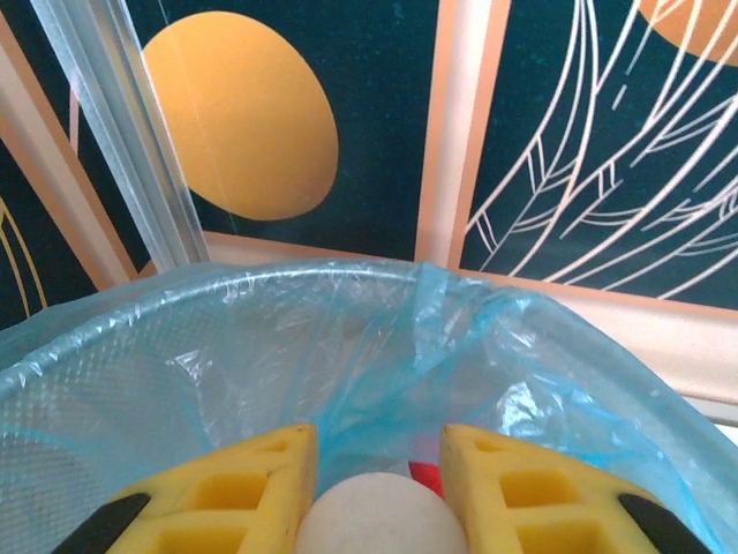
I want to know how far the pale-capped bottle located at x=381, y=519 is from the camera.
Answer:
About 7 cm from the camera.
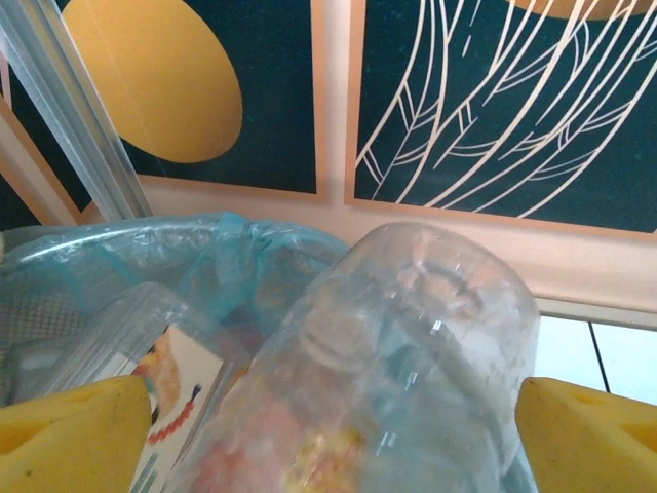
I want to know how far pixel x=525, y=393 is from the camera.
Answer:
About 9 cm from the camera.
